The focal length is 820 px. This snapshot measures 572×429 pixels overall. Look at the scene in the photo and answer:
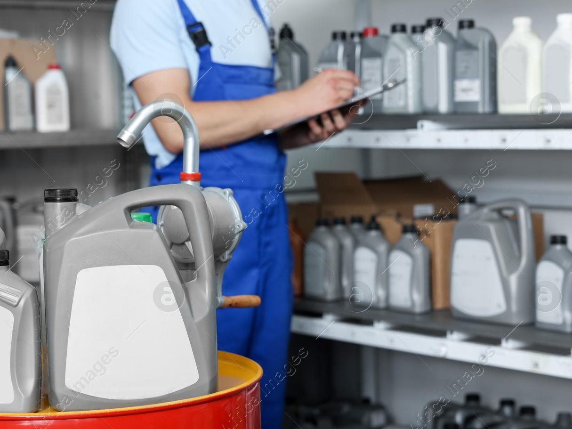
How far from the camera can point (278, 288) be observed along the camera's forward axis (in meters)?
2.01

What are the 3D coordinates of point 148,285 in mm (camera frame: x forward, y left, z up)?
(1026, 174, -89)

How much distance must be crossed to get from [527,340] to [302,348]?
1.04 m

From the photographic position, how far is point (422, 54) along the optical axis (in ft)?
7.23

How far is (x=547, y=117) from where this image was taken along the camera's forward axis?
6.30 ft

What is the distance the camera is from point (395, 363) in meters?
3.04

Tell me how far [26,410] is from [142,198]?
0.30 metres

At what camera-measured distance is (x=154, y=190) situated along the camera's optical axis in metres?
1.07

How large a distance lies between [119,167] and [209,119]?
4.18 feet

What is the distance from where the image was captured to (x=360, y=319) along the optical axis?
8.57 ft

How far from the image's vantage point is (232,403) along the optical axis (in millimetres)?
1097

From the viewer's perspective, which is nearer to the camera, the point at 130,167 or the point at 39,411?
the point at 39,411

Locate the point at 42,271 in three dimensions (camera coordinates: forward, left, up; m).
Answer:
(1.11, 0.33, -0.08)

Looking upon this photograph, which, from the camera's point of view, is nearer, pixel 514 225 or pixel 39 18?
pixel 514 225

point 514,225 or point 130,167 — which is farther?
point 130,167

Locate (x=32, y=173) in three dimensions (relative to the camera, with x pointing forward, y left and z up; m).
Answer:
(2.88, 0.90, 0.15)

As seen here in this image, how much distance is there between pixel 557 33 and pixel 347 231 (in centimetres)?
83

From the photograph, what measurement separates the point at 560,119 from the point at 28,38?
1711 millimetres

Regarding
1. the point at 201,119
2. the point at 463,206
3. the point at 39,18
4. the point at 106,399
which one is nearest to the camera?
the point at 106,399

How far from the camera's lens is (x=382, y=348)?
9.92 ft

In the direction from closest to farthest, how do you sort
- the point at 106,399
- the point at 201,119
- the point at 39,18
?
the point at 106,399 < the point at 201,119 < the point at 39,18

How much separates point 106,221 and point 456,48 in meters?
1.36

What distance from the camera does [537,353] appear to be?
1968 mm
